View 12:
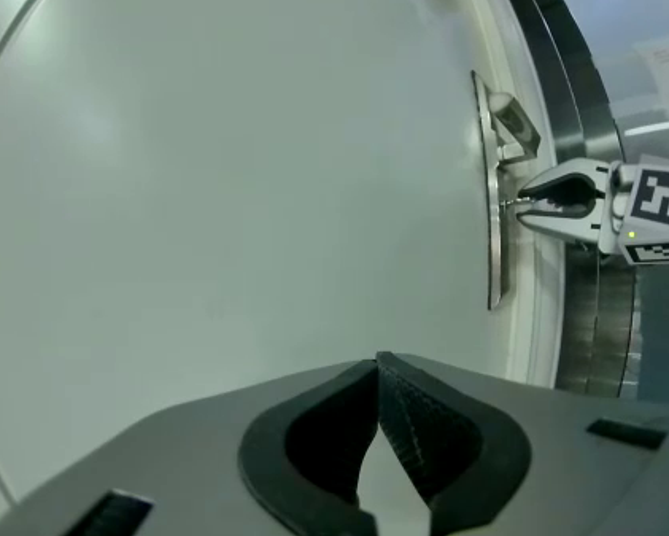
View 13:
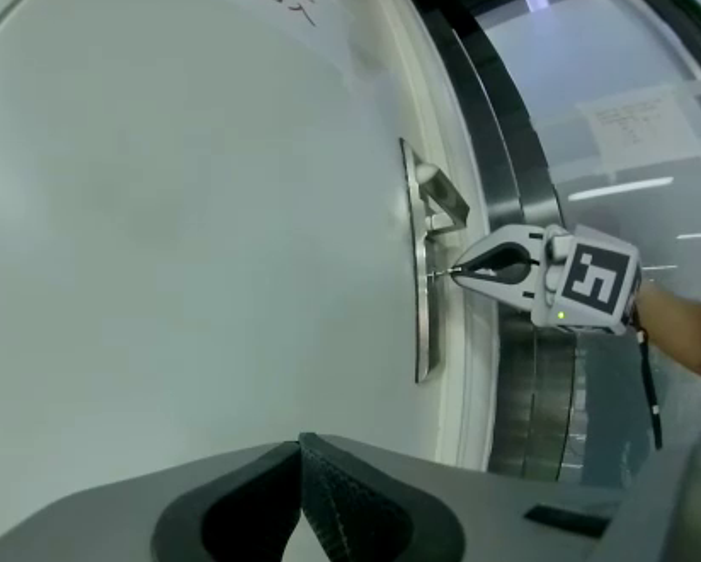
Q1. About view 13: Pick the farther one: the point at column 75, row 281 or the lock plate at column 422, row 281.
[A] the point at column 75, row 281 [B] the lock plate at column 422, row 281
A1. B

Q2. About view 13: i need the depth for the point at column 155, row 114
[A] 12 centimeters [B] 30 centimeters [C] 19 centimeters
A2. A

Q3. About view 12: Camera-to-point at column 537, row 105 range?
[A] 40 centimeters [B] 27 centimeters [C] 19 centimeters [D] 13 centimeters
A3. B

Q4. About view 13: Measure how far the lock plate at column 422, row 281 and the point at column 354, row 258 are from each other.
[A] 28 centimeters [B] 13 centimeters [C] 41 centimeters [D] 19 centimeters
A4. B

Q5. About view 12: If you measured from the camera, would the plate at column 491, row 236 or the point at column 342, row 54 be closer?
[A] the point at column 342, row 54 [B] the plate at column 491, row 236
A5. A

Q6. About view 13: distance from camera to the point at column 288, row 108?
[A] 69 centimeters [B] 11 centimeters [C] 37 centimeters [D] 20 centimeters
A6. D

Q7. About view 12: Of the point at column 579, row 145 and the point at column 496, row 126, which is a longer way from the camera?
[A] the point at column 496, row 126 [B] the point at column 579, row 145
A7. B

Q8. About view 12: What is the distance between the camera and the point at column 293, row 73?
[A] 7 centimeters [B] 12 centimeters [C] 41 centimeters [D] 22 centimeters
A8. B

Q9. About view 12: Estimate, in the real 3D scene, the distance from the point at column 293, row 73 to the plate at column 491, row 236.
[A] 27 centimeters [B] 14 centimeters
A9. A

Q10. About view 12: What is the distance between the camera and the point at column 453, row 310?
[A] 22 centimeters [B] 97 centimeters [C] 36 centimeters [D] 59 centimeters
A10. A

